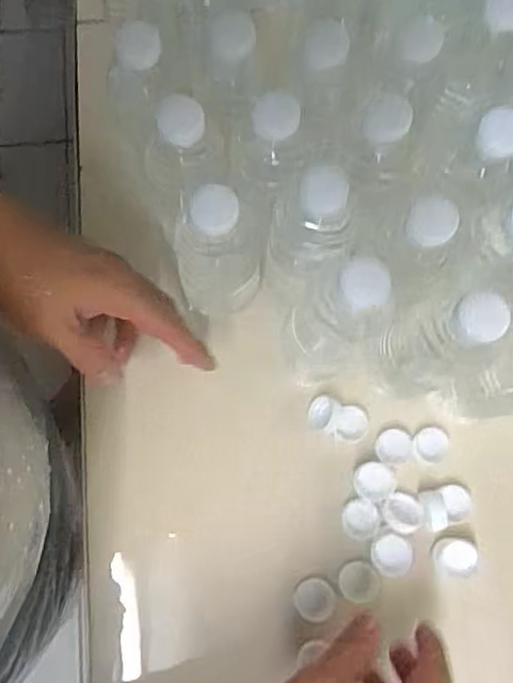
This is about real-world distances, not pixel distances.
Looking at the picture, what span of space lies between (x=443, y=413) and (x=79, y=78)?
48.5 centimetres

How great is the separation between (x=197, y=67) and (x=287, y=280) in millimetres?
158

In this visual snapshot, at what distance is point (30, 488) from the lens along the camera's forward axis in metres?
0.335

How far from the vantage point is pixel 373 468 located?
47.1 centimetres

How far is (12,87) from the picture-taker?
147.9cm

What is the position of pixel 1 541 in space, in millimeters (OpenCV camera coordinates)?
(-122, 95, 292)

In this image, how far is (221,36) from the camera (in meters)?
0.380

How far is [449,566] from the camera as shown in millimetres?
459

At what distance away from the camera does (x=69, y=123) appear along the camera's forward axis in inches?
57.53

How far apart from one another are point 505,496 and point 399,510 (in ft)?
0.283

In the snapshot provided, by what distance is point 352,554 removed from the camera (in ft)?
1.533

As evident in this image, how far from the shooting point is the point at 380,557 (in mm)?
462

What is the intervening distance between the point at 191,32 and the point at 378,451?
326 millimetres

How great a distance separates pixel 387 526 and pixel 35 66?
142.6cm

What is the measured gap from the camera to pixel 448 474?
0.486 metres

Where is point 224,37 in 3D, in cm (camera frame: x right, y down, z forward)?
(-2.1, -19.1, 37.9)

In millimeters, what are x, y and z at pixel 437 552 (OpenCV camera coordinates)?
(129, 151, 460)
